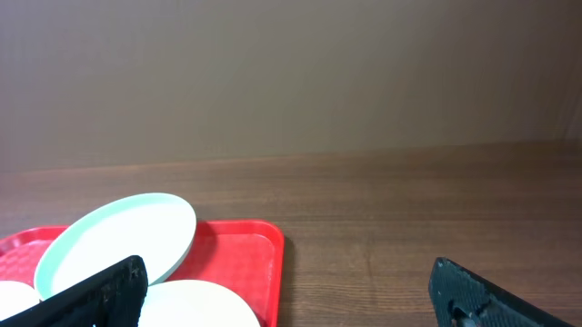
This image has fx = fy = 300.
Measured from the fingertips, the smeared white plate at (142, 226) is 0.385 m away.
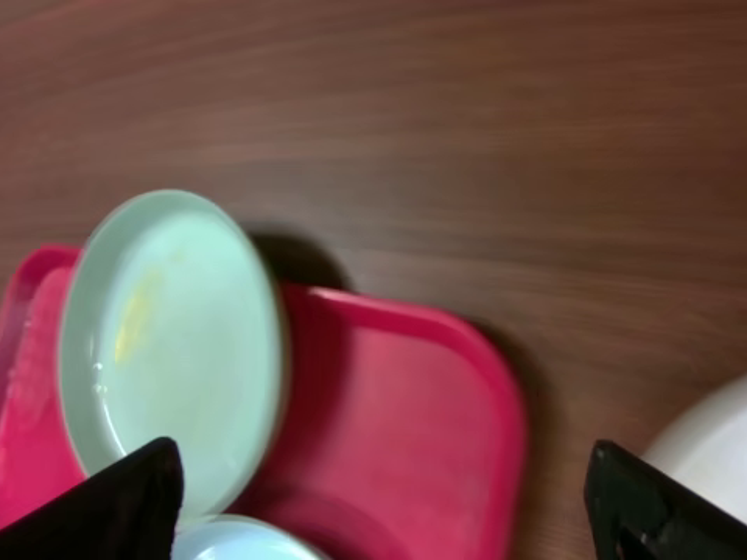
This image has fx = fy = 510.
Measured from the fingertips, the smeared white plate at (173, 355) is 0.242 m away.
